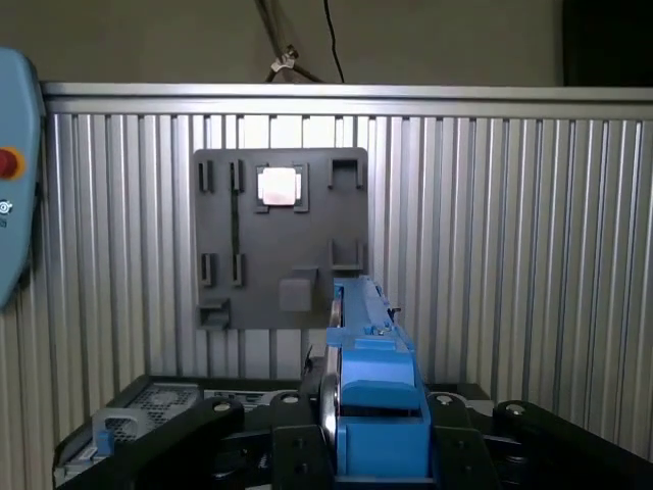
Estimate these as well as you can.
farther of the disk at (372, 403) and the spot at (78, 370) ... the spot at (78, 370)
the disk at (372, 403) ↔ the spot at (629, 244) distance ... 53.5 cm
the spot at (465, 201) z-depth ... 48.4 cm
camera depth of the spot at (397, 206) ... 48.4 cm
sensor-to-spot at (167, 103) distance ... 47.7 cm
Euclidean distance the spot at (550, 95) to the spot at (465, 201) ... 16.1 cm
